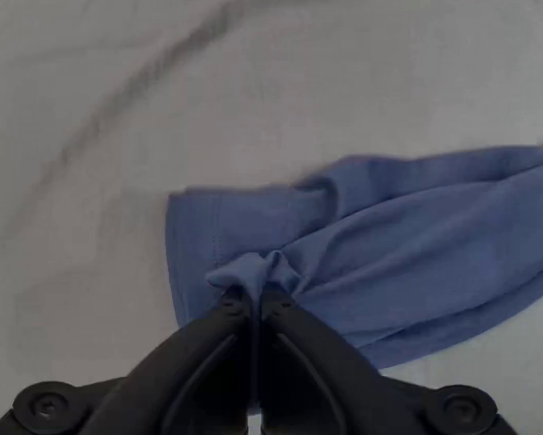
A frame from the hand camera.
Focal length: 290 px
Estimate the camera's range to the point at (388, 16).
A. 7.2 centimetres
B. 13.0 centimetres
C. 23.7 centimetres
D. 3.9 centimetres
C. 23.7 centimetres
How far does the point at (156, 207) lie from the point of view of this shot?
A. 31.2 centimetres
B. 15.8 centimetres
B. 15.8 centimetres
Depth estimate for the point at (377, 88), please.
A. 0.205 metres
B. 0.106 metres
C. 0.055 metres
A. 0.205 metres
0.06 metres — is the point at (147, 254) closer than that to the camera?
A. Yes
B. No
B. No
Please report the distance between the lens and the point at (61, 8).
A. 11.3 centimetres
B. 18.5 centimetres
B. 18.5 centimetres
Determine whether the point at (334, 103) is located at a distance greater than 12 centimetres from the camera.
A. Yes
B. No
A. Yes
